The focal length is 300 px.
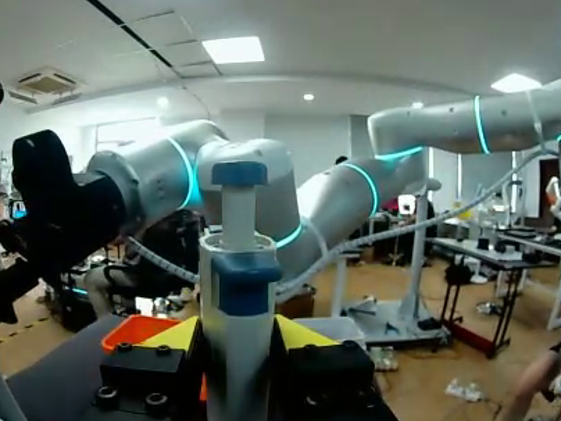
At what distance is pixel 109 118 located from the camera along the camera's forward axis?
4840 mm

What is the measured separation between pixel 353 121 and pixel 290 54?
8.227ft

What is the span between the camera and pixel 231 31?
2.459 meters

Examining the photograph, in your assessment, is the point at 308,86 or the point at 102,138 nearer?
the point at 308,86

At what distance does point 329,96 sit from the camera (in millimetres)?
4233

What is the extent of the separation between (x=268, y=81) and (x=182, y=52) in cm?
124.8

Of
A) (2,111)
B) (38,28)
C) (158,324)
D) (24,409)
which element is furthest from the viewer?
(2,111)

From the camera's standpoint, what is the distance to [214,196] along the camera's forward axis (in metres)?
0.279

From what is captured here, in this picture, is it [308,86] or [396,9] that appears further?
[308,86]

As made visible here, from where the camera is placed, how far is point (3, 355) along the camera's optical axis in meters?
1.103

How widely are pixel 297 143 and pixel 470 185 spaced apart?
3.659m

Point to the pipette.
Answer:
(235, 321)

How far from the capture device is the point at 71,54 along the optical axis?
2.289 meters

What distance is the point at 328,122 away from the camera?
5.229m

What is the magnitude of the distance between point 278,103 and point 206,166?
472.3 centimetres

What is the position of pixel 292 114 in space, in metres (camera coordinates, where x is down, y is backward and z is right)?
(-1.741, -5.199, 0.248)

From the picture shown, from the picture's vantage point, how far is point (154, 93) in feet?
12.520

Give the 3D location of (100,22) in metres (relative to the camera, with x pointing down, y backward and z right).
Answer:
(-1.713, -1.878, -1.535)
